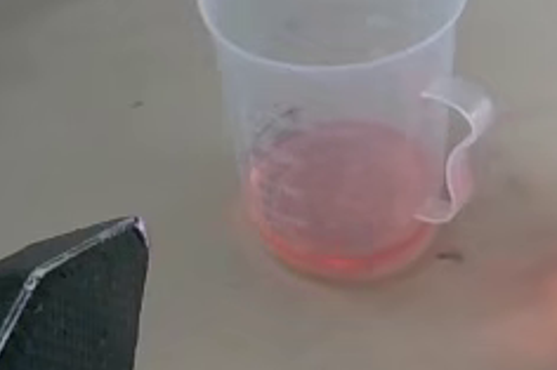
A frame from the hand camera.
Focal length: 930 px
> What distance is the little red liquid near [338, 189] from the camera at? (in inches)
10.2 in.
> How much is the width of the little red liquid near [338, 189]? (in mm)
55 mm.
